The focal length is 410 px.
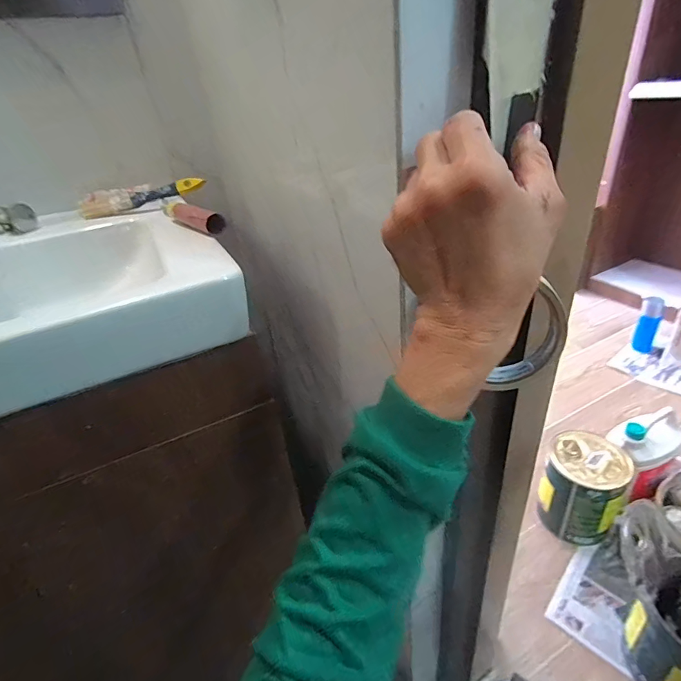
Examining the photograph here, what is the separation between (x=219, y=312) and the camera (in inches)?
15.53

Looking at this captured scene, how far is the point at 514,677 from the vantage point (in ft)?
2.484

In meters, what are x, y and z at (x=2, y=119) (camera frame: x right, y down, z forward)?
(-0.568, -0.374, 0.690)

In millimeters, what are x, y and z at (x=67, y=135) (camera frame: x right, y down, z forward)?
(-422, -318, 633)

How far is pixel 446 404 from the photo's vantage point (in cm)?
22.6

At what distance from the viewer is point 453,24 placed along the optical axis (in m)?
0.227

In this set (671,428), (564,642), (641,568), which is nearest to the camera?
(641,568)

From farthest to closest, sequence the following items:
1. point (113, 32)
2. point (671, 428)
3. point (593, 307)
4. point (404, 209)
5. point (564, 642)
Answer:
point (593, 307) > point (671, 428) > point (564, 642) > point (113, 32) > point (404, 209)

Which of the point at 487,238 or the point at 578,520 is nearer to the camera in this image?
the point at 487,238

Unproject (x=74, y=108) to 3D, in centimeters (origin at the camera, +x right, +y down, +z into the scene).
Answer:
(-39.9, -35.0, 61.4)

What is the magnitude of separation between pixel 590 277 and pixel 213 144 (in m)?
1.845

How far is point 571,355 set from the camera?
1.469 metres

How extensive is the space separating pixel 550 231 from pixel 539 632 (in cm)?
91.7

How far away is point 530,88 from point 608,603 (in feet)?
3.324

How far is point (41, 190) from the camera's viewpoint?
74.7 cm

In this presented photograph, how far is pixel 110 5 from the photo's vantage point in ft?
1.847

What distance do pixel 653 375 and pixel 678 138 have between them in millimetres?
877

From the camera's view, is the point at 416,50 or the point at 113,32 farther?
the point at 113,32

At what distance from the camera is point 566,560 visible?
36.40 inches

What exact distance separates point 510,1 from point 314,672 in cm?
37.6

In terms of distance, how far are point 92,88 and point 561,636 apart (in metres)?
1.260

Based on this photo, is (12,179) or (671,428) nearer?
(12,179)

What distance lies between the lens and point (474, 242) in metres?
0.200
